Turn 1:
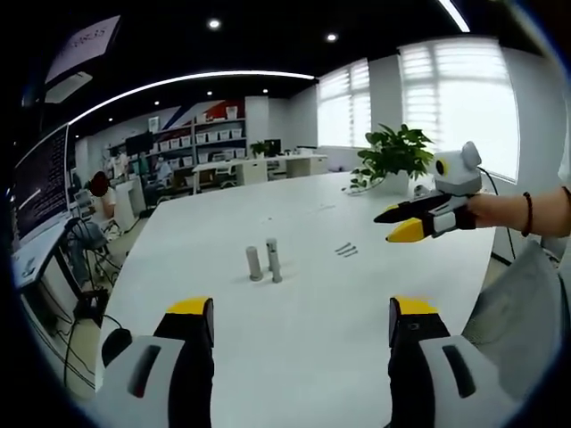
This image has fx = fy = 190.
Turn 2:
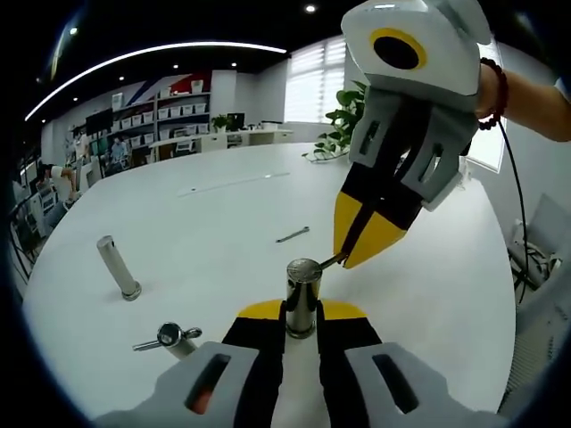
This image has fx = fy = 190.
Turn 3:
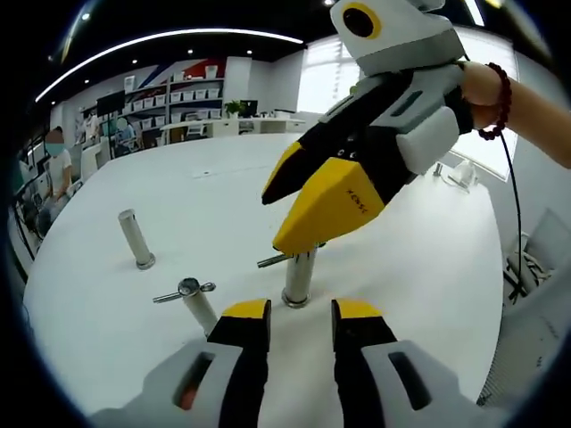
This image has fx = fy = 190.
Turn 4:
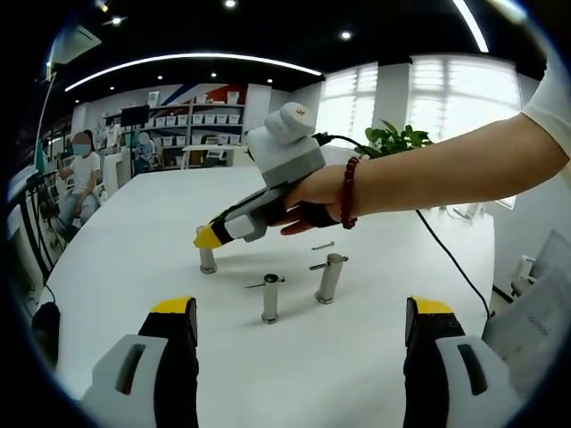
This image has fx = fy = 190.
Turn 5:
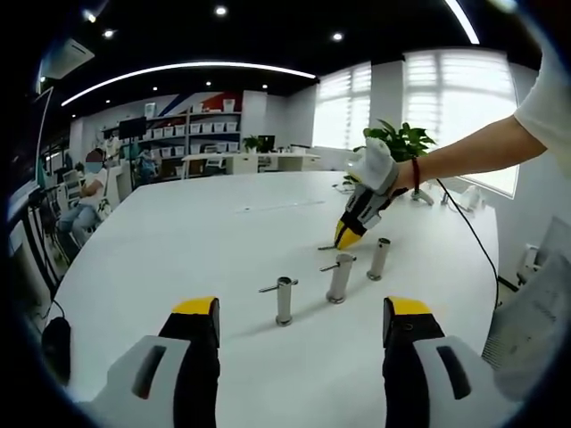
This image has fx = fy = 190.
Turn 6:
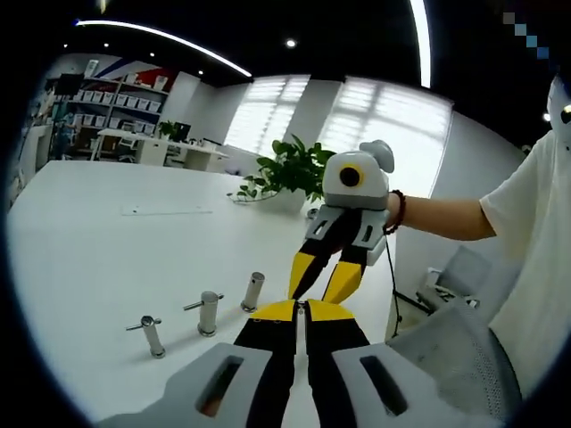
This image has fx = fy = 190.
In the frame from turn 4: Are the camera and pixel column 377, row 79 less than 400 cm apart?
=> Yes.
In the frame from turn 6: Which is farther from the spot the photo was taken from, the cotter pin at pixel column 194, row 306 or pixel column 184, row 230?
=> Pixel column 184, row 230.
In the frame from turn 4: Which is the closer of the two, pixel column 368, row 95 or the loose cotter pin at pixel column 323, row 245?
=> The loose cotter pin at pixel column 323, row 245.
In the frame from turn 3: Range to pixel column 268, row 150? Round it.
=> 64 cm.
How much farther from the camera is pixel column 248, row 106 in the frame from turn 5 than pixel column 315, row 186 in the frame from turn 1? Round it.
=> 359 cm.
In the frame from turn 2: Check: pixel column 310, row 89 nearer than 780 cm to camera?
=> Yes.
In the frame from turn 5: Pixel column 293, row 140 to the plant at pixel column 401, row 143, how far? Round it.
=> 478 cm.
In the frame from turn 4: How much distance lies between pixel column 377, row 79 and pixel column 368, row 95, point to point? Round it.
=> 40 cm.
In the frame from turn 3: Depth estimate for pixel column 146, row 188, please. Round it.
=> 31 cm.
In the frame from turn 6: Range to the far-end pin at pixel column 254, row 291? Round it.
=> 25 cm.
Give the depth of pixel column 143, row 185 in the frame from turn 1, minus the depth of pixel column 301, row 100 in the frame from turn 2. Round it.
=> -65 cm.
